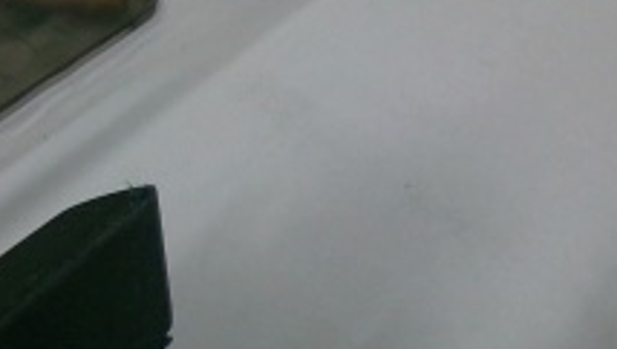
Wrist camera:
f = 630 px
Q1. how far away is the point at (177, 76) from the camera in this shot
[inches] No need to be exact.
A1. Roughly 7 in.

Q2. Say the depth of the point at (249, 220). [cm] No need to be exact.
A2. 16 cm, roughly.

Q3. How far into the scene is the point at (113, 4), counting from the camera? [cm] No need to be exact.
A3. Estimated at 19 cm.

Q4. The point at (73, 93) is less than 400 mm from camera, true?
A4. yes

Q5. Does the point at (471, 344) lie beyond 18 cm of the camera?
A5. no

